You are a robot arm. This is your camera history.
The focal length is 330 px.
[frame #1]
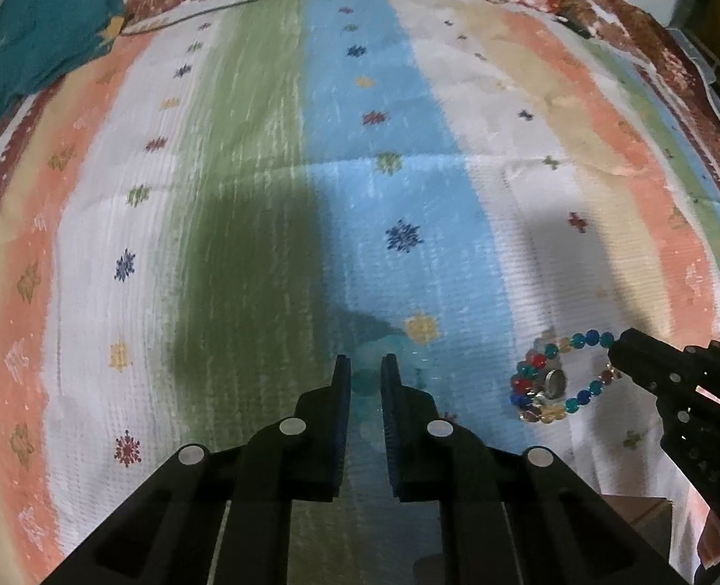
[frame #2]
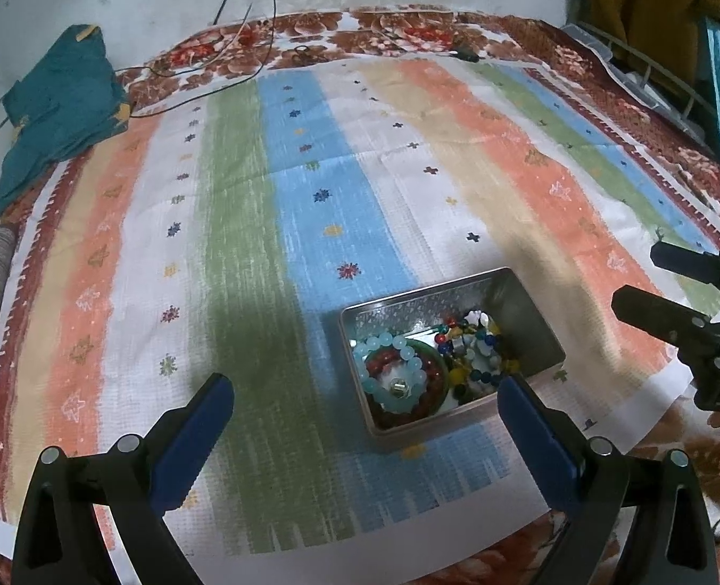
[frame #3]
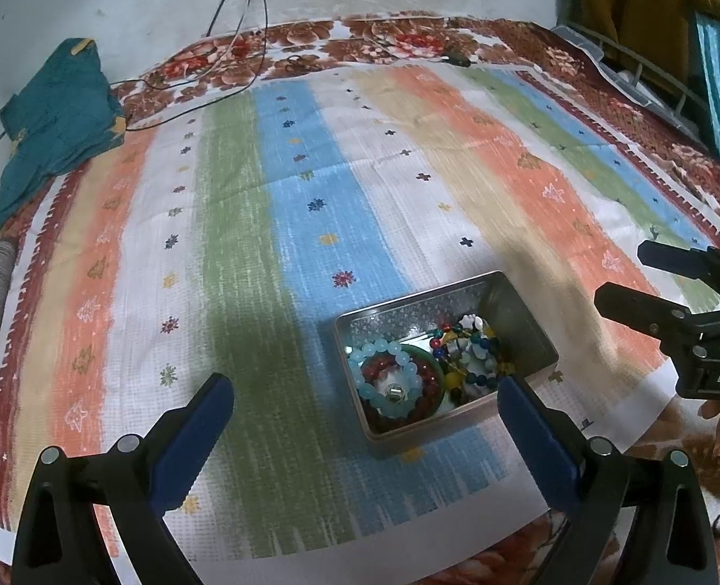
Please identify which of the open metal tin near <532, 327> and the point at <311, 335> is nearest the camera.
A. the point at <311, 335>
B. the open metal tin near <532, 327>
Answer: B.
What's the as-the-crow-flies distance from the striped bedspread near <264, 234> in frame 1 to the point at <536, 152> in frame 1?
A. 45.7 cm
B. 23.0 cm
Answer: B.
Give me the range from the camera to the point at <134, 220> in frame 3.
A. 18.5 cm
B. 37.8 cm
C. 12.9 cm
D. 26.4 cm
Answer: B.
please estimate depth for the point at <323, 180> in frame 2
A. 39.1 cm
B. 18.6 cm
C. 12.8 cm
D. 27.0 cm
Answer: A.
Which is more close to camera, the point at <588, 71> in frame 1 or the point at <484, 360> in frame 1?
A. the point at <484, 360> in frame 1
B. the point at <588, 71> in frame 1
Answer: A.
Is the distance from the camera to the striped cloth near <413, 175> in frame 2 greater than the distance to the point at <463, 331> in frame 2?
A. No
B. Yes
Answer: B.
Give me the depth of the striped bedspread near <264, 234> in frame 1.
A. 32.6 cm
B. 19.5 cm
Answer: B.
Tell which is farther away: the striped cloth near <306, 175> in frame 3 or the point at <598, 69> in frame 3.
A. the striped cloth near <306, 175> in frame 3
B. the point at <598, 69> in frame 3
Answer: B.
